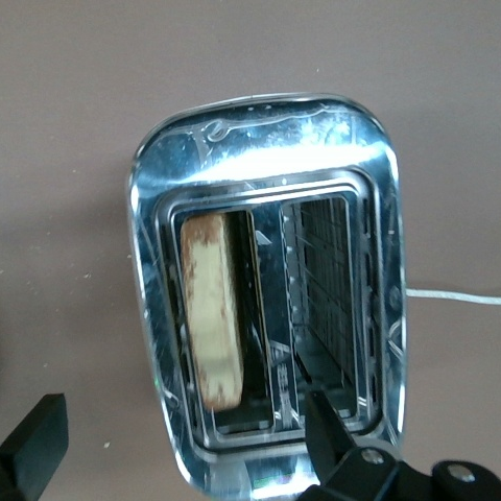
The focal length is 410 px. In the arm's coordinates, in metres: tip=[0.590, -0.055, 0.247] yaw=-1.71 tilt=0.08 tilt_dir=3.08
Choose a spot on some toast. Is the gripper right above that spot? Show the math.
Toast: pixel (213, 309)
Going straight down, the gripper lands at: (192, 334)
Gap right in the image ≈ 0.012 m
Gap up in the image ≈ 0.014 m
Image right, in the arm's axes = (cos(yaw), sin(yaw)) = (cos(-1.71), sin(-1.71)) = (-0.139, -0.990)
Image up, in the arm's axes = (-sin(yaw), cos(yaw)) = (0.990, -0.139)
Move = gap right × image right + gap up × image up = 0.012 × (-0.139, -0.990) + 0.014 × (0.990, -0.139) = (0.012, -0.014) m
Target = tip + move = (0.590, -0.055) + (0.012, -0.014) = (0.602, -0.069) m
Length of the move = √(0.012² + (-0.014)²) = 0.018 m
Lined up (within 0.02 m)? 0.018 < 0.02, so yes
